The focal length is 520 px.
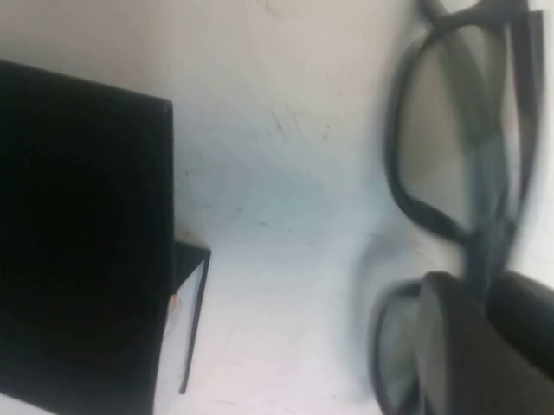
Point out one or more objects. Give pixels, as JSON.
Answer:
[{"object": "glasses", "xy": [450, 130]}]

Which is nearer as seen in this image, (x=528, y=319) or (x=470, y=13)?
(x=528, y=319)

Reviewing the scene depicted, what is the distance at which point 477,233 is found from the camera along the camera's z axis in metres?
0.170

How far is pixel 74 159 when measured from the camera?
0.454 ft

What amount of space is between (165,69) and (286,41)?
0.138ft

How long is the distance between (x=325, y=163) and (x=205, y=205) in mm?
46

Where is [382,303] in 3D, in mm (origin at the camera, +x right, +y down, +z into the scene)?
(40, 32, 186)

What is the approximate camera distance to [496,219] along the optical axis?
167mm

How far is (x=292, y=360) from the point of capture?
201mm

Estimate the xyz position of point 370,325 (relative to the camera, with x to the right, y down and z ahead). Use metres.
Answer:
(0.037, 0.041, 0.189)

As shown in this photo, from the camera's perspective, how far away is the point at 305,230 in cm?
18.4

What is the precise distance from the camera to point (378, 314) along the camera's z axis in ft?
0.614

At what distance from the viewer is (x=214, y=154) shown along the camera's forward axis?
182 millimetres

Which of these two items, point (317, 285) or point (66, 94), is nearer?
point (66, 94)

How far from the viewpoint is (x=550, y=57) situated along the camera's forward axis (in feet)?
0.492

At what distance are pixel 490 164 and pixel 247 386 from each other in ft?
0.407

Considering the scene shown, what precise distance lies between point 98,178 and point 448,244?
112 mm

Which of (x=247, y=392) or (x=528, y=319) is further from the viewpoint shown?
(x=247, y=392)
